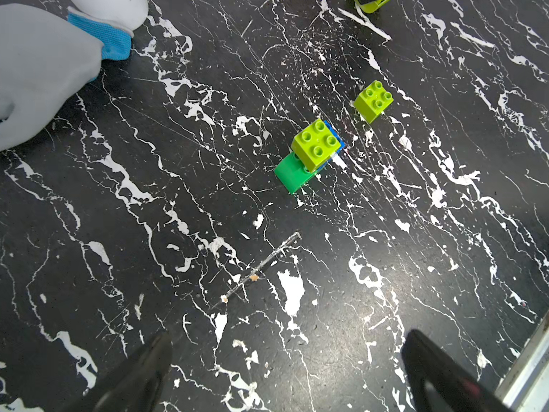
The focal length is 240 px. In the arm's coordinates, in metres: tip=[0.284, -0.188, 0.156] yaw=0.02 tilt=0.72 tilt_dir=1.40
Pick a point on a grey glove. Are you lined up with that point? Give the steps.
Grey glove: at (37, 61)
Where the gripper would land if it went straight down: (265, 301)
Gap right in the picture ≈ -0.212 m
Gap up in the picture ≈ 0.200 m
Picture right, in the arm's axes = (cos(yaw), sin(yaw)) = (cos(0.02), sin(0.02)) = (1.000, 0.020)
Picture up, in the arm's axes = (-sin(yaw), cos(yaw)) = (-0.020, 1.000)
Move = gap right × picture right + gap up × picture up = -0.212 × (1.000, 0.020) + 0.200 × (-0.020, 1.000) = (-0.216, 0.196) m
New position = tip + move = (0.284, -0.188) + (-0.216, 0.196) = (0.068, 0.008) m
Distance to move = √((-0.216)² + 0.196²) = 0.292 m
Lined up (within 0.02 m)? 0.292 ≥ 0.02, so no
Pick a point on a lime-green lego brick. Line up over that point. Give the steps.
Lime-green lego brick: at (374, 98)
Where the gripper would land if it went straight down: (265, 301)
Gap right in the picture ≈ 0.117 m
Gap up in the picture ≈ 0.206 m
Picture right, in the arm's axes = (cos(yaw), sin(yaw)) = (cos(0.02), sin(0.02)) = (1.000, 0.020)
Picture up, in the arm's axes = (-sin(yaw), cos(yaw)) = (-0.020, 1.000)
Move = gap right × picture right + gap up × picture up = 0.117 × (1.000, 0.020) + 0.206 × (-0.020, 1.000) = (0.113, 0.208) m
New position = tip + move = (0.284, -0.188) + (0.113, 0.208) = (0.397, 0.020) m
Distance to move = √(0.113² + 0.208²) = 0.237 m
Lined up before moving (within 0.02 m)? 0.237 ≥ 0.02, so no
